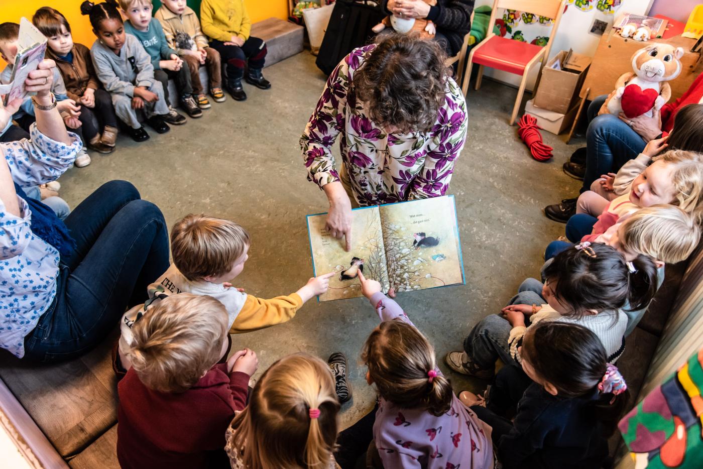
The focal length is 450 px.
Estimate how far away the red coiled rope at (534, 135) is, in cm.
352.0
